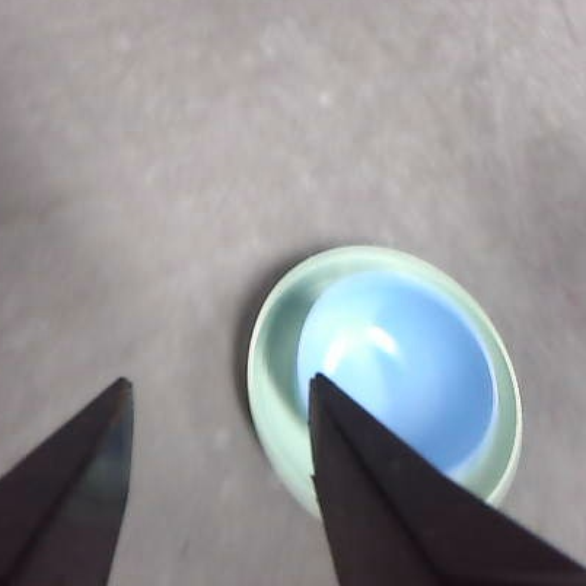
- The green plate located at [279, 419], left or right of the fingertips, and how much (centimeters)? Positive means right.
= +3.6
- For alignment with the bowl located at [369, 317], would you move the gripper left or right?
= right
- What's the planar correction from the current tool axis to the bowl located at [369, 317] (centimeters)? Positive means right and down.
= (+10.5, +15.2)
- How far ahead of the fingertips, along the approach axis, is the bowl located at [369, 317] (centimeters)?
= 32.6
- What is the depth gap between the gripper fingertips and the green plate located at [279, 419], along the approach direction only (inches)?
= 10.5
